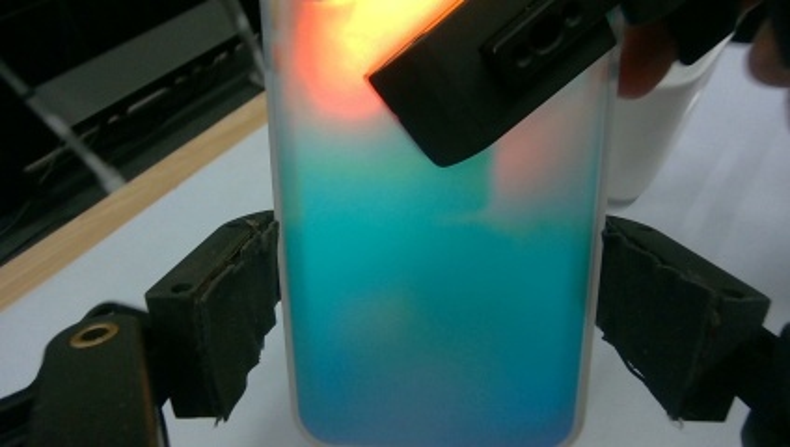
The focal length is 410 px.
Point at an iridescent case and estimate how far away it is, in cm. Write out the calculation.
Pixel: (440, 256)
Endpoints: (282, 223), (599, 223)
Size in the image = 599 - 282 = 317 px
Physical size ≈ 6.6 cm
Depth = focal length · physical size / size in the image = 410 · 6.6 / 317 = 8.5 cm
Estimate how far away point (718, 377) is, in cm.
6.6
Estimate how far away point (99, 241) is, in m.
0.38
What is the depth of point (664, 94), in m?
0.20
